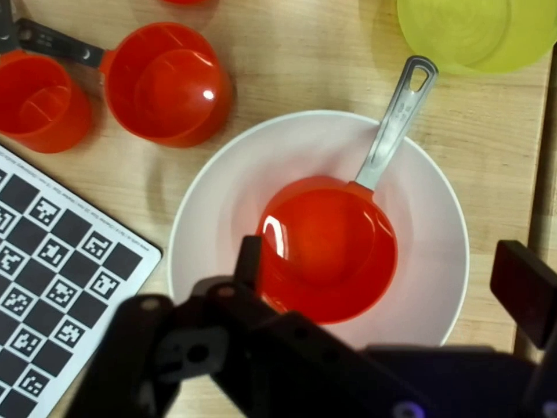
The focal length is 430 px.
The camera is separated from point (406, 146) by 24.6 centimetres.
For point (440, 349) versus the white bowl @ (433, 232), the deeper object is the white bowl @ (433, 232).
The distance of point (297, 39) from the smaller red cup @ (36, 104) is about 18.4 centimetres.
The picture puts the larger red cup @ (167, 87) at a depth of 30.1 centimetres.
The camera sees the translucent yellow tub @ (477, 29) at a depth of 31.9 centimetres.
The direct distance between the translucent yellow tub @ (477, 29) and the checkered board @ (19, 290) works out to 38.3 centimetres.
